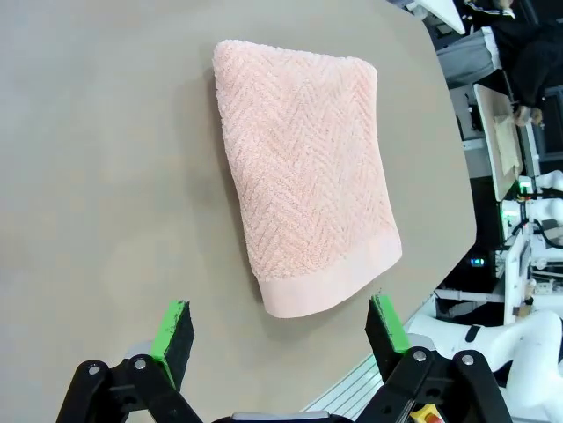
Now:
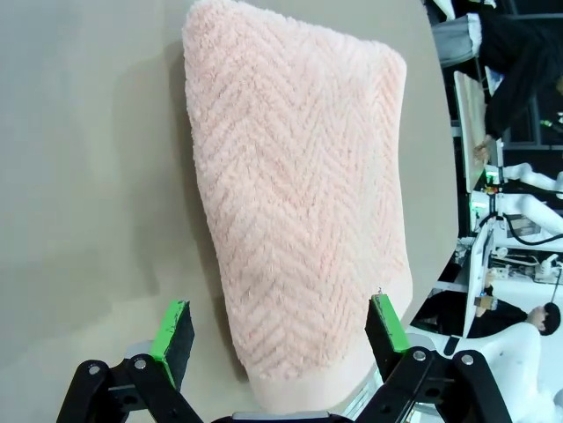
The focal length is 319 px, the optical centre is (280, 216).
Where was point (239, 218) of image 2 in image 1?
[248, 163]
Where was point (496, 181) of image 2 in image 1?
[529, 191]
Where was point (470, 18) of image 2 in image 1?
[484, 32]
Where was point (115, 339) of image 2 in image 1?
[168, 245]
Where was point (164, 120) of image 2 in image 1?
[204, 114]
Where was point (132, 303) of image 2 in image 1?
[181, 223]
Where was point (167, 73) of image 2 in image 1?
[205, 87]
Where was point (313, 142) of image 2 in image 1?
[296, 122]
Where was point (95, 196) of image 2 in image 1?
[163, 154]
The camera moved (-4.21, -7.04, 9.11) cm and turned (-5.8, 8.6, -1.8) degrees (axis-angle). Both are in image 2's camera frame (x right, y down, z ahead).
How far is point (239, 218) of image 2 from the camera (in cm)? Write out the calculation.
Match in image 1: (248, 163)
Lens distortion: small
Corrected for the turn = (248, 163) rotated by (5.8, -8.6, 1.8) degrees = (199, 125)
Disparity in y = 125 − 218 = -93 px
Pixels from centre = 125 − 216 = -91 px
Depth = (focal length × move down − pixels from centre × move ahead) ÷ disparity = (319 × (-7.04) − (-91) × 9.11) ÷ (-93) = (-2245.76 − (-829.01)) ÷ (-93) = -1416.75 ÷ (-93) = 15.2 cm
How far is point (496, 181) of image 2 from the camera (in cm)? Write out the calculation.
Match in image 1: (529, 191)
Lens distortion: too large to triangulate
Depth ≈ 197.9 cm
